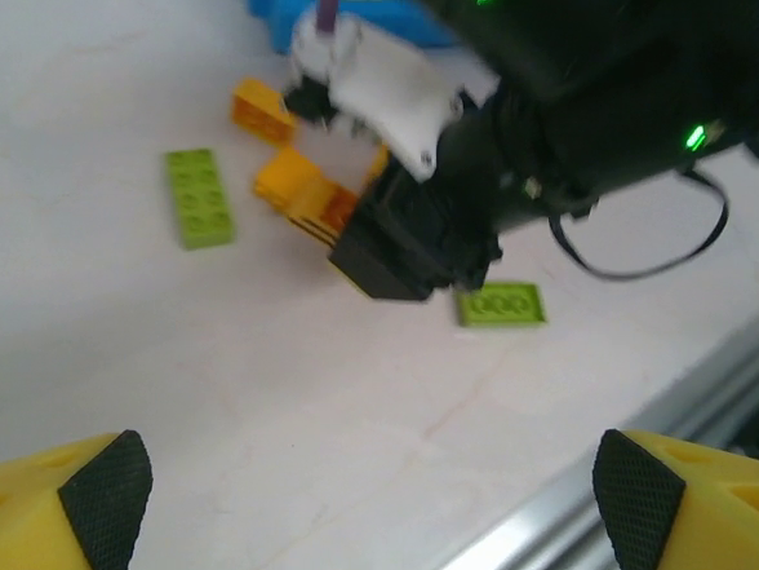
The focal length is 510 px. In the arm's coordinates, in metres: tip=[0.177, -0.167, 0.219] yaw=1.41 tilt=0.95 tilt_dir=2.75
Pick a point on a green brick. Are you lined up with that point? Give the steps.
Green brick: at (199, 197)
Spot straight below the gripper: (254, 502)
Gap right in the image ~ -0.051 m
Gap up in the image ~ 0.173 m
Image right, in the arm's axes = (cos(yaw), sin(yaw)) = (cos(1.41), sin(1.41)) = (0.160, 0.987)
Image up, in the arm's axes = (-sin(yaw), cos(yaw)) = (-0.987, 0.160)
Move = gap right * image right + gap up * image up = -0.051 * (0.160, 0.987) + 0.173 * (-0.987, 0.160) = (-0.179, -0.023) m
New position = tip + move = (0.177, -0.167) + (-0.179, -0.023) = (-0.002, -0.190) m
Length of the move = sqrt((-0.179)**2 + (-0.023)**2) = 0.180 m
Lined up (within 0.02 m)? 0.180 >= 0.02, so no
